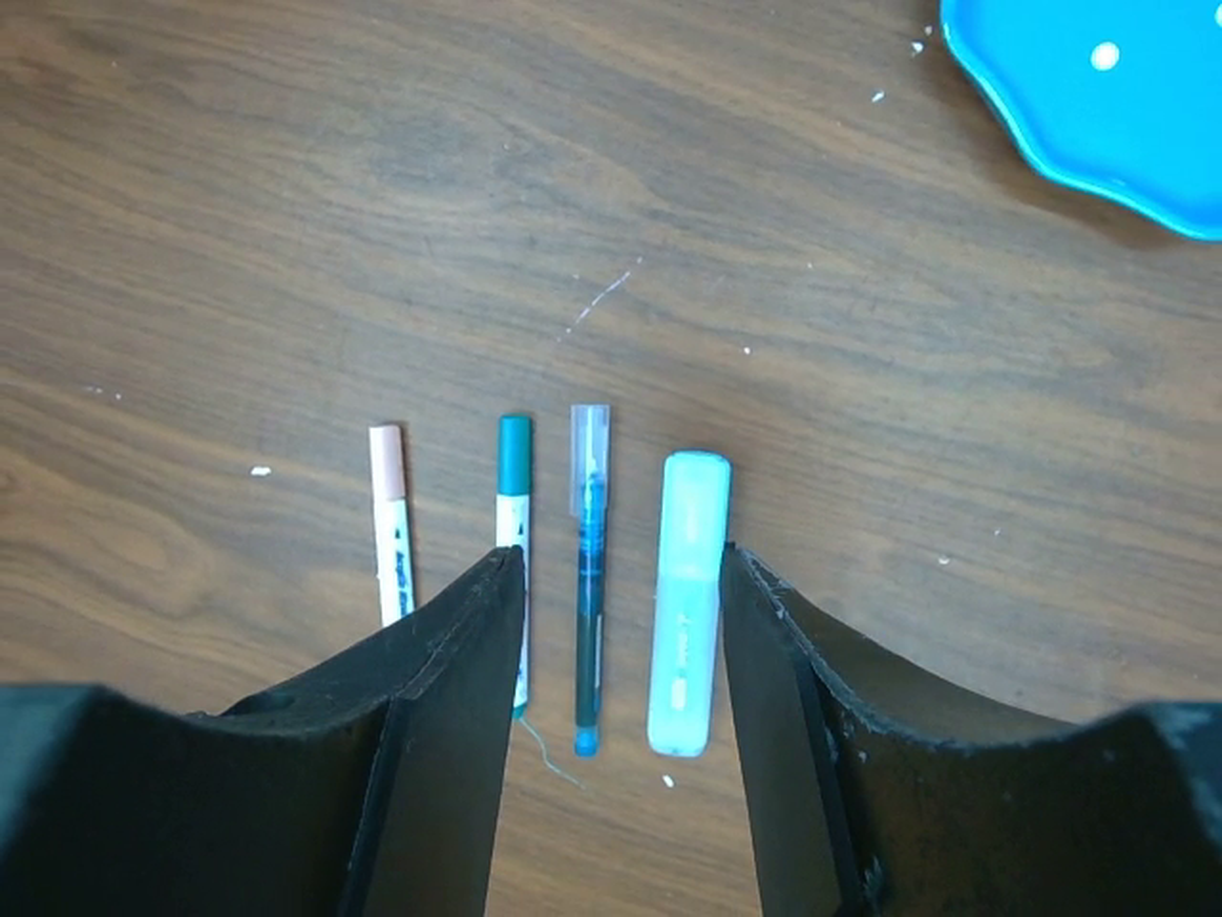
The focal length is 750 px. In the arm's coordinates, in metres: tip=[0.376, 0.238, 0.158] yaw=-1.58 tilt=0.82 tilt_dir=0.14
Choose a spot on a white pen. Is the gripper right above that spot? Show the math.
White pen: at (392, 539)
Spot straight below the gripper: (678, 495)
Gap right in the picture ≈ -0.116 m
Gap up in the picture ≈ -0.020 m
Picture right, in the arm's axes = (cos(yaw), sin(yaw)) = (cos(-1.58), sin(-1.58)) = (-0.009, -1.000)
Picture up, in the arm's axes = (-sin(yaw), cos(yaw)) = (1.000, -0.009)
Move = gap right · picture right + gap up · picture up = -0.116 · (-0.009, -1.000) + (-0.020) · (1.000, -0.009) = (-0.019, 0.116) m
Target = tip + move = (0.376, 0.238) + (-0.019, 0.116) = (0.357, 0.354) m
Distance to move = √((-0.019)² + 0.116²) = 0.118 m
Lined up (within 0.02 m)? 0.118 ≥ 0.02, so no
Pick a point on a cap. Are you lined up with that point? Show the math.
Cap: at (516, 425)
Spot straight below the gripper: (678, 495)
Gap right in the picture ≈ -0.062 m
Gap up in the picture ≈ 0.025 m
Picture right, in the arm's axes = (cos(yaw), sin(yaw)) = (cos(-1.58), sin(-1.58)) = (-0.009, -1.000)
Picture up, in the arm's axes = (-sin(yaw), cos(yaw)) = (1.000, -0.009)
Move = gap right · picture right + gap up · picture up = -0.062 · (-0.009, -1.000) + 0.025 · (1.000, -0.009) = (0.026, 0.062) m
Target = tip + move = (0.376, 0.238) + (0.026, 0.062) = (0.402, 0.300) m
Distance to move = √(0.026² + 0.062²) = 0.067 m
Lined up (within 0.02 m)? 0.067 ≥ 0.02, so no
